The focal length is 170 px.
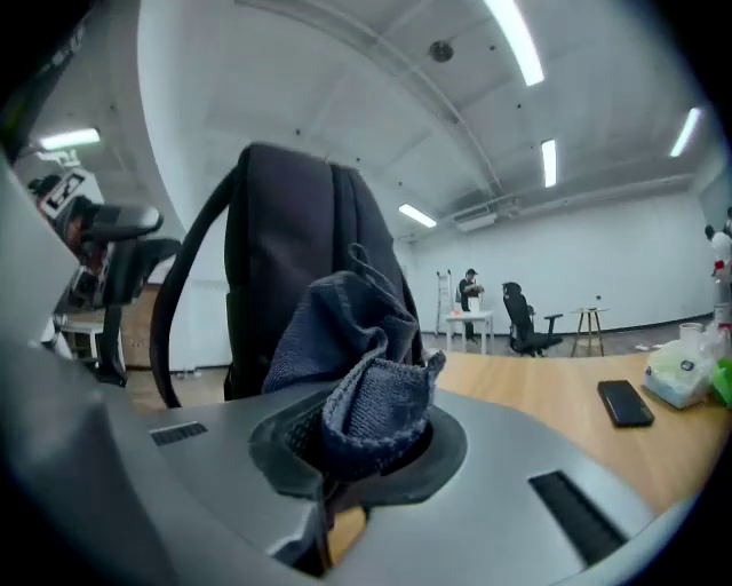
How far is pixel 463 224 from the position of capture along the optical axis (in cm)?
364.9

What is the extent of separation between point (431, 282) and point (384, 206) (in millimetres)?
2517

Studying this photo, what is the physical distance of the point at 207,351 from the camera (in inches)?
83.23

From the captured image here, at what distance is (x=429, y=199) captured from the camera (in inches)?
141.77

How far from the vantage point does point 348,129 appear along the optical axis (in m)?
1.939

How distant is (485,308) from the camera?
3600 mm

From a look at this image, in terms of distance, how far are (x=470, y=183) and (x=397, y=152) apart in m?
1.823

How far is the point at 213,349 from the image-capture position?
7.148 feet

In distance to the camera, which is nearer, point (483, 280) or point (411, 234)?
point (483, 280)

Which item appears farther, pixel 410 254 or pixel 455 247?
pixel 410 254

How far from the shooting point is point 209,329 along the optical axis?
218.3 centimetres

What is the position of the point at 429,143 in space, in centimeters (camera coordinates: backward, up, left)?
(-217.4, 233.7, -105.9)

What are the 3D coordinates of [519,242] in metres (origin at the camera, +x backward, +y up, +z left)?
(-3.007, 1.070, -3.494)

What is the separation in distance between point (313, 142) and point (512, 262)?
4514 mm

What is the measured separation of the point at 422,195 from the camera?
3.449 m

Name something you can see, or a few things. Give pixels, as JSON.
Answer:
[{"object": "backpack", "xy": [286, 263]}, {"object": "crumpled blue-grey cloth", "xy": [366, 378]}]

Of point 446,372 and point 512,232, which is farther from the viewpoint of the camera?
point 512,232

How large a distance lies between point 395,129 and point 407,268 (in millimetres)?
3732
